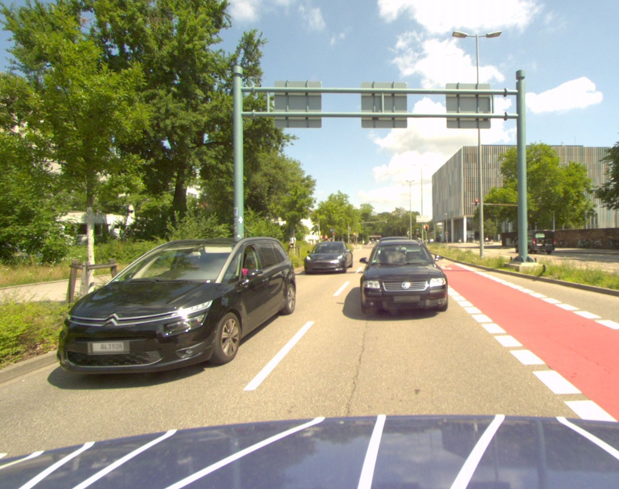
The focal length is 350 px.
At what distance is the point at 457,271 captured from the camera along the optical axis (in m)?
14.3

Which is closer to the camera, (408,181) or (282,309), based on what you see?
(282,309)

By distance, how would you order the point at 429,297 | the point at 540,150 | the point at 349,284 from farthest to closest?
the point at 540,150, the point at 349,284, the point at 429,297

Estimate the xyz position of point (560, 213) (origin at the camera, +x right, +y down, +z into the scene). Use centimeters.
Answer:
(3996, -497, 4881)

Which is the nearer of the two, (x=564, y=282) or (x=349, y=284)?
(x=564, y=282)

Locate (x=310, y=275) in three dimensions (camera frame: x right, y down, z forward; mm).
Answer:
(211, 1389, 15842)

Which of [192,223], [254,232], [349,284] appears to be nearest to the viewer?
[349,284]

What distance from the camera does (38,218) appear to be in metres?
15.2

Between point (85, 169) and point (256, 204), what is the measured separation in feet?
104

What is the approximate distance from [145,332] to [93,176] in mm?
4547

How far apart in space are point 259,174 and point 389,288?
107 ft

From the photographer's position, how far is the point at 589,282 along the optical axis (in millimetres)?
7800

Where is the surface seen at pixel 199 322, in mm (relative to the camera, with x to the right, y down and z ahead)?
(-1214, 904, 4434)

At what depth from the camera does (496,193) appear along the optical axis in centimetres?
4611

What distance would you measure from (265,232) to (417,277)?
28.0 m

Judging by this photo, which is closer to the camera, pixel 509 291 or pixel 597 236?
pixel 509 291

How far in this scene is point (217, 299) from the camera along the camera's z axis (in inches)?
195

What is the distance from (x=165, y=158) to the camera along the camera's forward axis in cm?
2449

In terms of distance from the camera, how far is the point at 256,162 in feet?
95.8

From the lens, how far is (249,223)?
1210 inches

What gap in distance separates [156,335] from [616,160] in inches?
1383

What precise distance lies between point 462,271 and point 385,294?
9589 millimetres

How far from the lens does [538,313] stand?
6.23 meters
